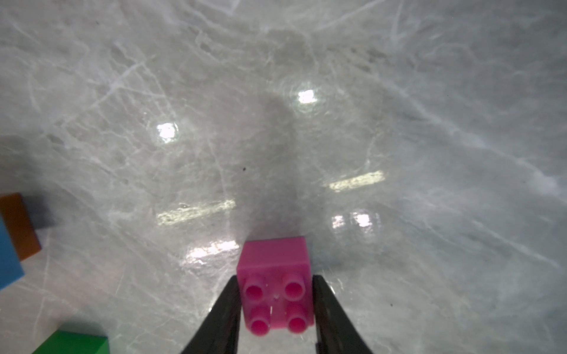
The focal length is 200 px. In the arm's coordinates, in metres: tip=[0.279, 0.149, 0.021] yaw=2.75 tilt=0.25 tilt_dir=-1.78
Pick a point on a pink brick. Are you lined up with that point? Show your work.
Pink brick: pixel (273, 254)
Going straight down, the gripper lands at: (278, 286)
Offset right in the image ~ -0.003 m
Offset up in the image ~ 0.017 m
Image right, in the arm's axes = (cos(yaw), sin(yaw)) = (cos(2.75), sin(2.75)) = (-0.924, 0.382)
Image up, in the arm's axes = (-sin(yaw), cos(yaw)) = (-0.382, -0.924)
Move = offset right * image right + offset up * image up = -0.003 * (-0.924, 0.382) + 0.017 * (-0.382, -0.924) = (-0.004, -0.017) m
Target = tip + move = (0.279, 0.149) + (-0.004, -0.017) = (0.275, 0.132) m
Distance to move = sqrt((-0.004)**2 + (-0.017)**2) = 0.017 m
Lined up (within 0.02 m)? 0.017 < 0.02, so yes
